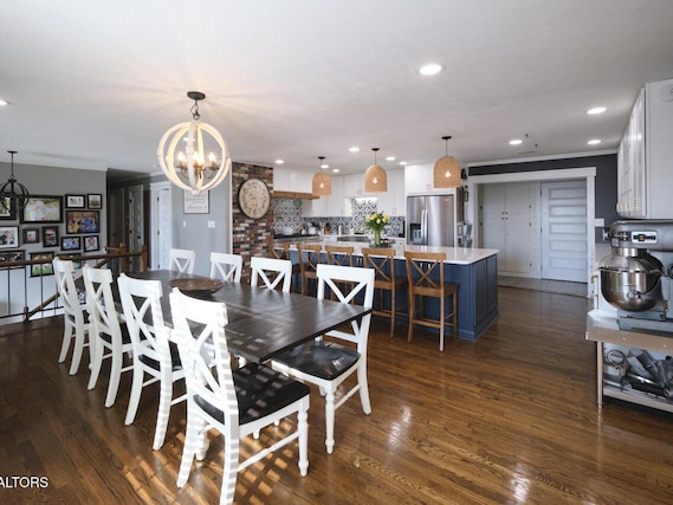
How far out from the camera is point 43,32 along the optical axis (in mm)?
1794

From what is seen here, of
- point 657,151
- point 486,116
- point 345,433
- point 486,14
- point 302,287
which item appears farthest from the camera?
point 302,287

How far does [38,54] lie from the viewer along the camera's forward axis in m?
2.02

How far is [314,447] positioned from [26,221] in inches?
256

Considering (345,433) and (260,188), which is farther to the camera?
(260,188)

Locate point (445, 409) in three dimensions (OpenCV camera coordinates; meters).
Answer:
(0.71, 1.03, 2.40)

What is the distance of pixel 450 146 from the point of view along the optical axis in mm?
4949

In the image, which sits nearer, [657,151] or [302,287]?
[657,151]

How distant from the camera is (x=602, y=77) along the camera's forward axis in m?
2.63

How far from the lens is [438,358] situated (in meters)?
3.27

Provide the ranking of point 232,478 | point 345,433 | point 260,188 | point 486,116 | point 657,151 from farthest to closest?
1. point 260,188
2. point 486,116
3. point 657,151
4. point 345,433
5. point 232,478

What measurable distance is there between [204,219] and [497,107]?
491 centimetres

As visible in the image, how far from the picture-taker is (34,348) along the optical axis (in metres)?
3.36

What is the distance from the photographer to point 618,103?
3234 millimetres

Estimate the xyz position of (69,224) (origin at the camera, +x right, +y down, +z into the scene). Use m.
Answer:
(-4.79, -0.51, 6.24)

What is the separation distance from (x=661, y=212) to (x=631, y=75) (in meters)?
0.98

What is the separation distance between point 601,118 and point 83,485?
16.4ft

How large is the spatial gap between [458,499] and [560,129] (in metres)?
4.02

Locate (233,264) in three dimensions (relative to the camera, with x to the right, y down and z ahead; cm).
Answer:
(-100, 11, 345)

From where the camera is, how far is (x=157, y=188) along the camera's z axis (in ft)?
24.1

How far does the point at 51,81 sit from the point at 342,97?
6.79 feet

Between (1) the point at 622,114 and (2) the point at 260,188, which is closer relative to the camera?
(1) the point at 622,114

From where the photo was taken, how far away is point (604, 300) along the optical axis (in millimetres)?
2796
